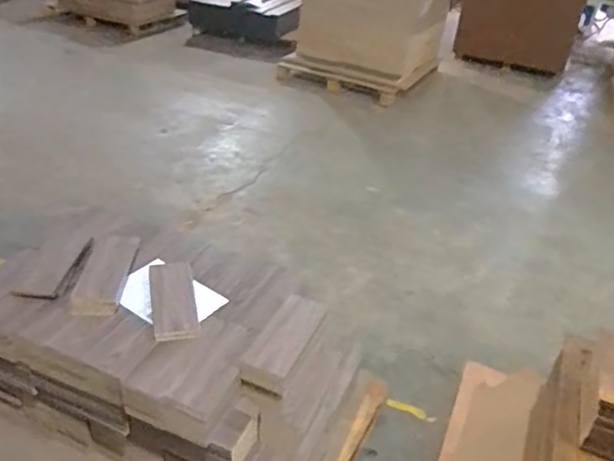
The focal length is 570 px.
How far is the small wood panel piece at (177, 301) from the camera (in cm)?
160.9
